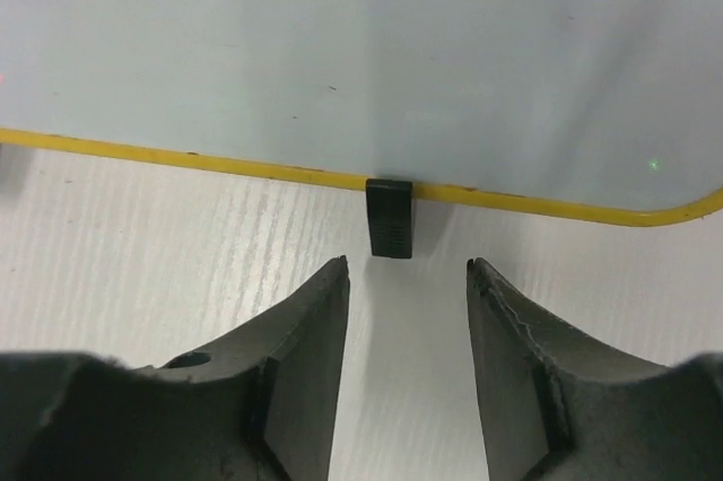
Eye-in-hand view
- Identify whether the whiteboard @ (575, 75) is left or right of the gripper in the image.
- Right
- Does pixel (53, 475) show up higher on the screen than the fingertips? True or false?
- False
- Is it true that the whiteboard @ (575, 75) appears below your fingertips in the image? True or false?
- False
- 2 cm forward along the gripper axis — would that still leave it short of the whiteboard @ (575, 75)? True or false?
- False
